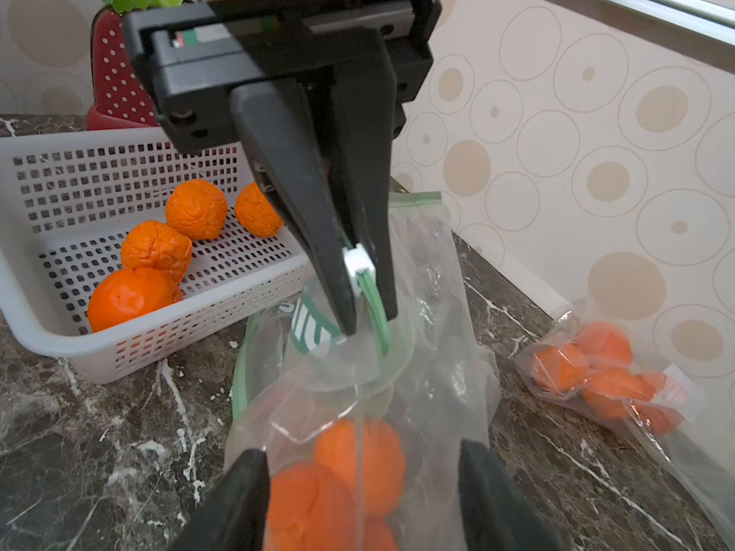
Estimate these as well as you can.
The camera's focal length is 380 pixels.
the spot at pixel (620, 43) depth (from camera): 530 mm
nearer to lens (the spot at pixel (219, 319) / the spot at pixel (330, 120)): the spot at pixel (330, 120)
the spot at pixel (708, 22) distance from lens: 441 mm
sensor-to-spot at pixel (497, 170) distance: 708 mm
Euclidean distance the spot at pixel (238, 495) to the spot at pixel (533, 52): 730 mm
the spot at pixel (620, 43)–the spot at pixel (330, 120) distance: 614 mm
